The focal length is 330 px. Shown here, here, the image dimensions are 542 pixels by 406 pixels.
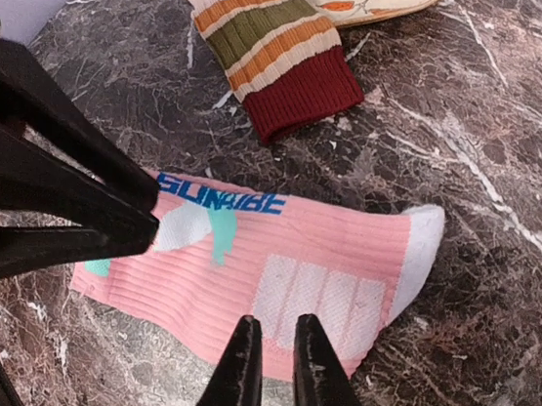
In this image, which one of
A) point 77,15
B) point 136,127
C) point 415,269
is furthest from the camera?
point 77,15

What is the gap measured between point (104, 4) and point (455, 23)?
0.41 m

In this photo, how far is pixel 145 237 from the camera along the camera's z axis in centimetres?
10.3

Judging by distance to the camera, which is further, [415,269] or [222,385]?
[415,269]

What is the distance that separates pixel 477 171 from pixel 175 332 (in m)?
0.19

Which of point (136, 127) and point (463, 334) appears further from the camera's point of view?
point (136, 127)

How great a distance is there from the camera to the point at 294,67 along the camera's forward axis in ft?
0.67

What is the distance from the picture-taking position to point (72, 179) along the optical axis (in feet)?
0.26

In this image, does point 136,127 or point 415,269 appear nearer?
point 415,269

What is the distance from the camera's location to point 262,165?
207 mm

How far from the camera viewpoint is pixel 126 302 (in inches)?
6.88

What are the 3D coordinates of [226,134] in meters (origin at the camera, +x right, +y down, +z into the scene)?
(-0.030, -0.047, 0.222)

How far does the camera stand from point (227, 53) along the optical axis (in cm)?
23.0

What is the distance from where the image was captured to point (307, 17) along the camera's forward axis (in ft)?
0.66

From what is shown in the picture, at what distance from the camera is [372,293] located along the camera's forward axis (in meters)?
0.14

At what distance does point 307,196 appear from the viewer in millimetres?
192

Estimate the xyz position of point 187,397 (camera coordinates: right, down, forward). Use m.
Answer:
(-0.049, 0.115, 0.171)

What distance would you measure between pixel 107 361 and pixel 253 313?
128 mm

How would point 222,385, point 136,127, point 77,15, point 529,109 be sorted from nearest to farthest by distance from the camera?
point 222,385, point 529,109, point 136,127, point 77,15

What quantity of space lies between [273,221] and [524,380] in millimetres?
162

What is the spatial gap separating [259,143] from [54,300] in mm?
199

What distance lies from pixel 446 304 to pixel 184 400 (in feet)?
0.52

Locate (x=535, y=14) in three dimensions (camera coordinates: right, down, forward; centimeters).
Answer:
(22.4, -16.4, 19.2)
